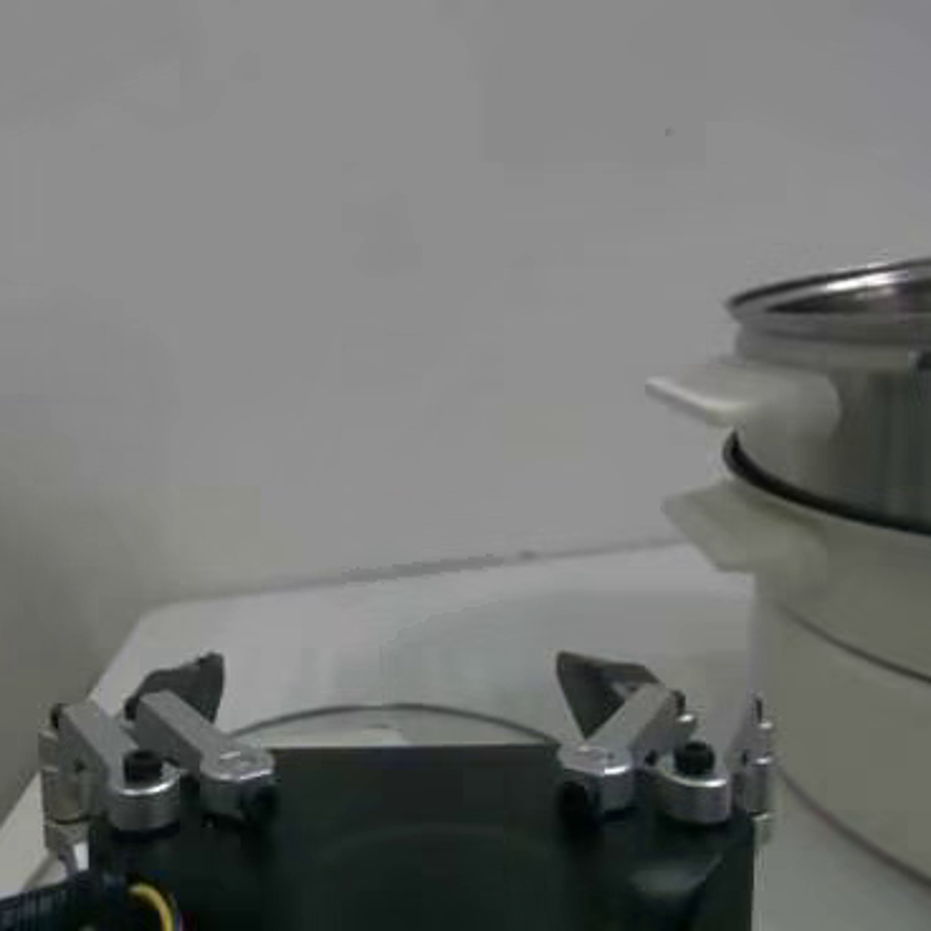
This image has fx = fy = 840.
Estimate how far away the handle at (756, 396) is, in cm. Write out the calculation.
Actual size ≈ 7.6 cm
Opposite edges: (652, 379), (839, 411)
Apparent size = √((839 − 652)² + (411 − 379)²) = 190 px
Distance = focal length × actual size ÷ apparent size = 840 × 7.6 ÷ 190 = 33.6 cm
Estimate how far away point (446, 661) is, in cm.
54.9
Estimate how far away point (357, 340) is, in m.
0.669
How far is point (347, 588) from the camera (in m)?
0.697
